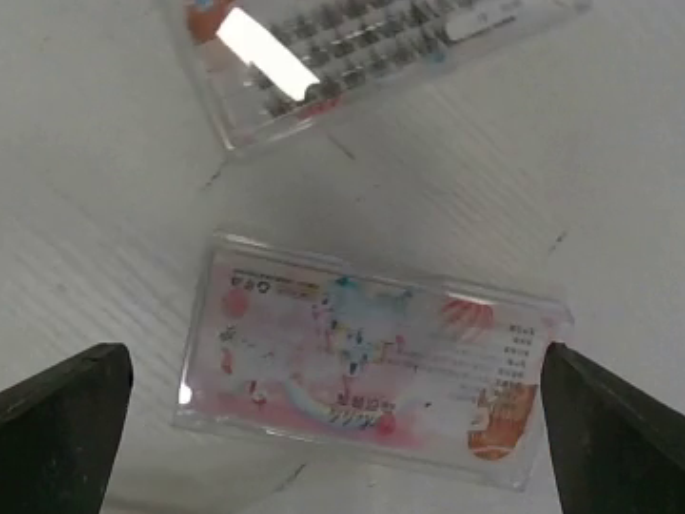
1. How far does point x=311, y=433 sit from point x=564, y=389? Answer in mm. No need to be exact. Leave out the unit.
120
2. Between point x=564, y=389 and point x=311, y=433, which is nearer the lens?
point x=564, y=389
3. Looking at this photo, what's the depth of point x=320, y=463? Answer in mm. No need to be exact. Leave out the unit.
249
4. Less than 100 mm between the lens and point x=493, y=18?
no
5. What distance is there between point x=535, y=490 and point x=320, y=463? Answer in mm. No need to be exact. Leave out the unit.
75
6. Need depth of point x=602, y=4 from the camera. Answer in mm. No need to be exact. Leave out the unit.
227
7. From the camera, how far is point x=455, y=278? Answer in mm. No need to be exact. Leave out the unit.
240
